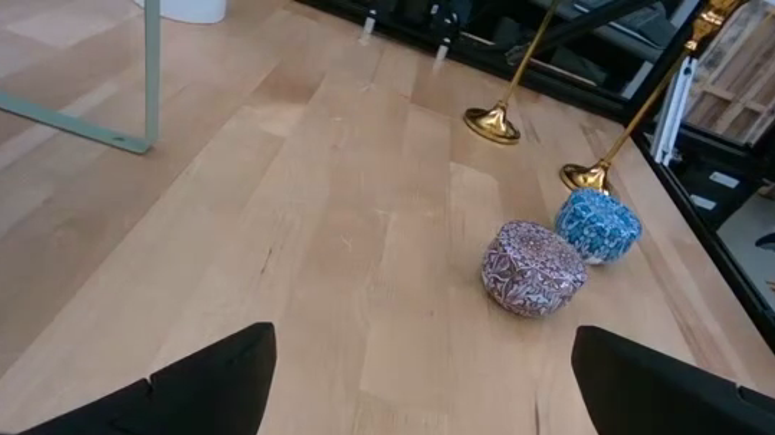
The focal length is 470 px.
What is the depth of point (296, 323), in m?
0.25
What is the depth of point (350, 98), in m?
0.47
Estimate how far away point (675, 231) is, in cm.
49.5
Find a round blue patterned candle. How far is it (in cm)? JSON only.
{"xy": [597, 224], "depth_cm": 36.6}
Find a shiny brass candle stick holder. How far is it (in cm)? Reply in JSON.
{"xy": [488, 122], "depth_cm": 51.8}
